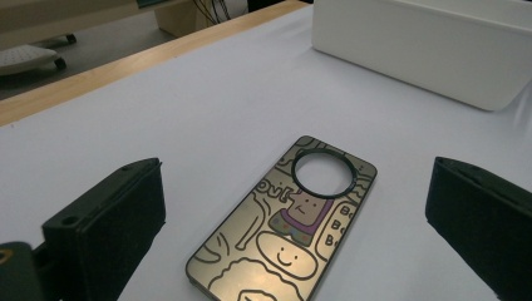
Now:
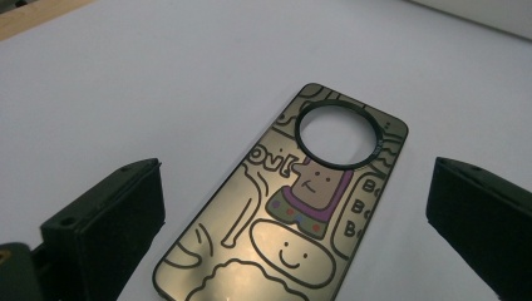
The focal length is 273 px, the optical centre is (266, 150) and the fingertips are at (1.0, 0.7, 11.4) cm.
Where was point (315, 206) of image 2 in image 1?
[304, 223]
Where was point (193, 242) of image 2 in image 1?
[215, 245]
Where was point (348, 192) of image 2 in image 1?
[329, 214]
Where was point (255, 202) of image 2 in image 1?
[260, 219]
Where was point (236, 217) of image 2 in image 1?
[246, 229]
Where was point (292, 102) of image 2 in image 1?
[290, 149]
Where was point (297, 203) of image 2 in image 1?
[292, 221]
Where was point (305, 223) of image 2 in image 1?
[297, 235]
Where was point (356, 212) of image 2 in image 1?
[335, 229]
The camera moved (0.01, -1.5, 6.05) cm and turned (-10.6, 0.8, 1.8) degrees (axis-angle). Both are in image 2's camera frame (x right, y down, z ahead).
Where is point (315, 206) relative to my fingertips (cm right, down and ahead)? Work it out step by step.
Match in image 1: (304, 223)
Lens distortion: small
Corrected for the turn = (304, 223) rotated by (10.6, -0.8, -1.8) degrees = (300, 170)
Parallax in y = 170 - 206 = -36 px
Pixels from centre = 170 - 150 = 20 px
Depth = (focal length × move down - pixels from centre × move ahead) / parallax = (273 × (-1.5) - 20 × 6.05) / (-36) = (-409.5 - 121) / (-36) = -530.5 / (-36) = 14.7 cm
Right of the camera = (x - centre x) × depth / focal length = (315 - 266) × 14.7 / 273 = 2.6 cm
Down from the camera = (y - centre y) × depth / focal length = (206 - 150) × 14.7 / 273 = 3.0 cm
From the fingertips = (right, down, depth) - fingertips = (2.6, 3.0, 14.7) - (1.0, 0.7, 11.4) = (1.6, 2.3, 3.3) cm
Between the fingers? no
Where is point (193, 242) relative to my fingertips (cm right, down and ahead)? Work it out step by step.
Match in image 1: (215, 245)
Lens distortion: small
Corrected for the turn = (215, 245) rotated by (10.6, -0.8, -1.8) degrees = (216, 193)
Parallax in y = 193 - 242 = -49 px
Pixels from centre = 193 - 150 = 43 px
Depth = (focal length × move down - pixels from centre × move ahead) / parallax = (273 × (-1.5) - 43 × 6.05) / (-49) = (-409.5 - 260.15) / (-49) = -669.65 / (-49) = 13.7 cm
Right of the camera = (x - centre x) × depth / focal length = (193 - 266) × 13.7 / 273 = -3.7 cm
Down from the camera = (y - centre y) × depth / focal length = (242 - 150) × 13.7 / 273 = 4.6 cm
From the fingertips = (right, down, depth) - fingertips = (-3.7, 4.6, 13.7) - (1.0, 0.7, 11.4) = (-4.7, 3.9, 2.3) cm
Between the fingers? no
